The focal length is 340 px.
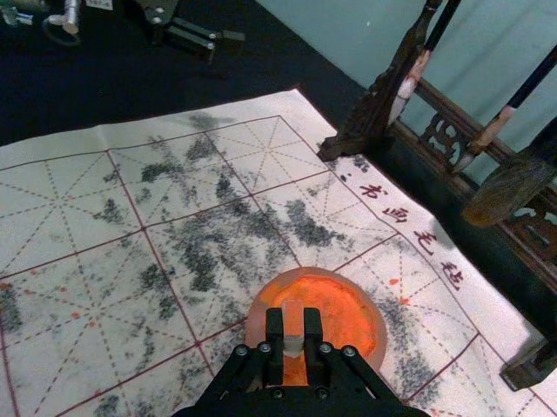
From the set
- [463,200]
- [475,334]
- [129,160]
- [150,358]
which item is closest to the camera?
[150,358]

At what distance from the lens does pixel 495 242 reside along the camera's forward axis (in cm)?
33.8

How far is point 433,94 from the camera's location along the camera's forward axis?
299 millimetres

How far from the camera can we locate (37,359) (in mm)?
201

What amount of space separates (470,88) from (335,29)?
0.750ft

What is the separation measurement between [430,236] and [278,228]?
0.146 m

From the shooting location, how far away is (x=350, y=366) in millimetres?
128

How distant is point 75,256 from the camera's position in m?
0.247

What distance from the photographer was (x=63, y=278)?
0.772 ft

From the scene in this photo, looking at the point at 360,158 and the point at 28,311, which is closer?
the point at 28,311

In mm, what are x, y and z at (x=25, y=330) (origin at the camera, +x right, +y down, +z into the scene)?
(-155, 76, 210)

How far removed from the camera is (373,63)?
480 millimetres

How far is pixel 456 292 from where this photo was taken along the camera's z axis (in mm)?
290

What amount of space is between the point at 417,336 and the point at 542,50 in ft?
0.974

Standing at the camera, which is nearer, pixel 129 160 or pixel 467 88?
pixel 129 160

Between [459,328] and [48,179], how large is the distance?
0.355 metres

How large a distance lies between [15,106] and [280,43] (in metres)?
0.377

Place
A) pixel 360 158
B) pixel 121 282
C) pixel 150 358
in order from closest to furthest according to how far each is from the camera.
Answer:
pixel 150 358 < pixel 121 282 < pixel 360 158

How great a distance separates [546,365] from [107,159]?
1.257ft

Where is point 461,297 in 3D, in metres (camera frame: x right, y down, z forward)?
(0.157, 0.075, 0.288)

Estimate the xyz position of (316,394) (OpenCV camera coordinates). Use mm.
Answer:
(12, 54, 99)

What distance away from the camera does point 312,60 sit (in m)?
0.526

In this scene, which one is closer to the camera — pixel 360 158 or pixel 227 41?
pixel 227 41
